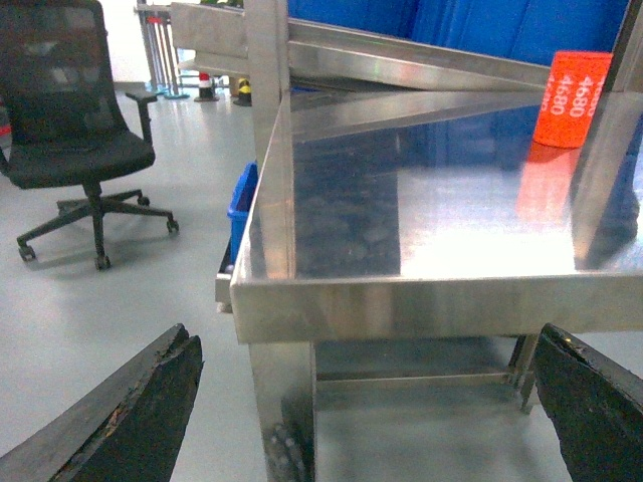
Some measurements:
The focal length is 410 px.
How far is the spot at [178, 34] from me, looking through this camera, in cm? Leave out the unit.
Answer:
66.6
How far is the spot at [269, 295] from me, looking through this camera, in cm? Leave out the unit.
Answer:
20.8
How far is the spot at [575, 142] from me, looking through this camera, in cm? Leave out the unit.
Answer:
40.7
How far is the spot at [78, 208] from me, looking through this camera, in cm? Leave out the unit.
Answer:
176.0
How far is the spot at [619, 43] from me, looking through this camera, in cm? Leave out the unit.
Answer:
69.4
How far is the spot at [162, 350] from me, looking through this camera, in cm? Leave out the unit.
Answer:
8.4
